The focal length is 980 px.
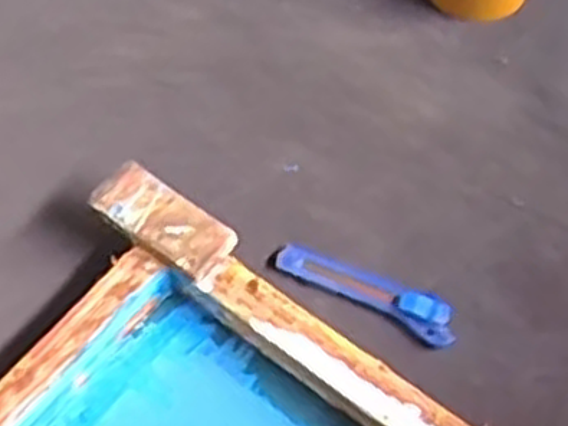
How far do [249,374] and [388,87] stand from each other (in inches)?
9.72

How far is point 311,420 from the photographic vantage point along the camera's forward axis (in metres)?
0.650

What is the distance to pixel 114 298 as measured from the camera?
2.188ft

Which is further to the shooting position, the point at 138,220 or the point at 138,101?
the point at 138,101

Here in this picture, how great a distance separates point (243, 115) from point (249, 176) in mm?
48

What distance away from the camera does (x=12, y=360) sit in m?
0.673

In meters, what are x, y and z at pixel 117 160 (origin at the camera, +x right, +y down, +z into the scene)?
(-0.125, -0.040, 0.732)

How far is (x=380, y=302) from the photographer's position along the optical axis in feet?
2.255

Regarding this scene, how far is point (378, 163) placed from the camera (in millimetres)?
738

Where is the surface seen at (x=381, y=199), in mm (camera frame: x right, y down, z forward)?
(72, -11, 725)

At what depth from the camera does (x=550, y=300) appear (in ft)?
2.228

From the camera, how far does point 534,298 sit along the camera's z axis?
0.680m

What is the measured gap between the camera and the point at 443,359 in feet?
2.179

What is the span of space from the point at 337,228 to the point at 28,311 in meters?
0.225

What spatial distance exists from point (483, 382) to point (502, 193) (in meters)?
0.141

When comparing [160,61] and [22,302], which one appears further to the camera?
[160,61]

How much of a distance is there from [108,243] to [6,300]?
8.1cm

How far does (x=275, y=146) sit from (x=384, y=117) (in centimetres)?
8.9

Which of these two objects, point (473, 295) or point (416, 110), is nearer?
point (473, 295)

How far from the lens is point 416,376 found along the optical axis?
0.665 metres

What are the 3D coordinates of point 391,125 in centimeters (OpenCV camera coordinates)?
(8.3, -6.7, 75.2)
